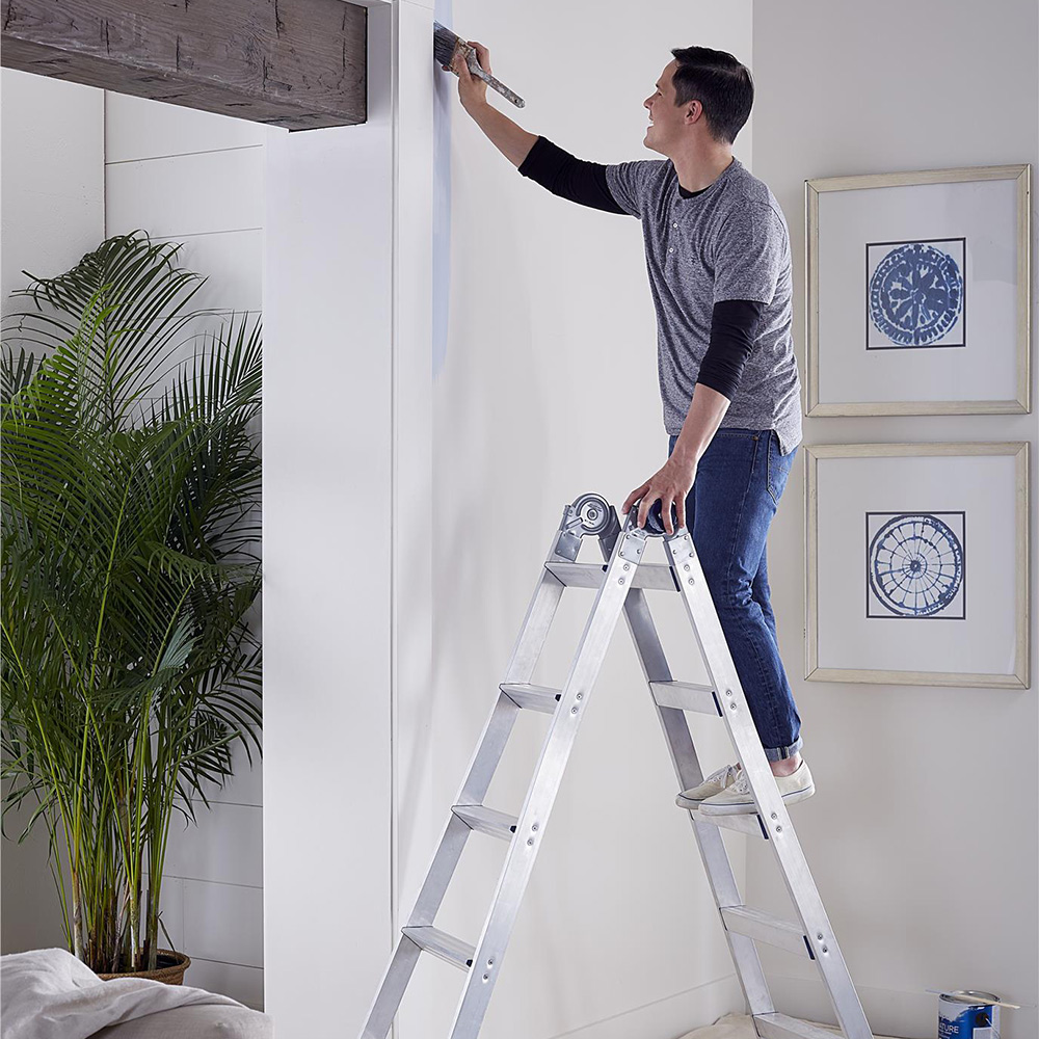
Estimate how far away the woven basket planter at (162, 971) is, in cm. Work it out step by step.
Endpoints: (97, 975), (184, 980)
True size ≈ 19.3 cm
Size in pixels = sqrt((184 - 97)^2 + (980 - 975)^2) = 87 px
Focal length ≈ 1420 px
Depth = focal length * true size / size in pixels = 1420 * 19.3 / 87 = 315.0 cm
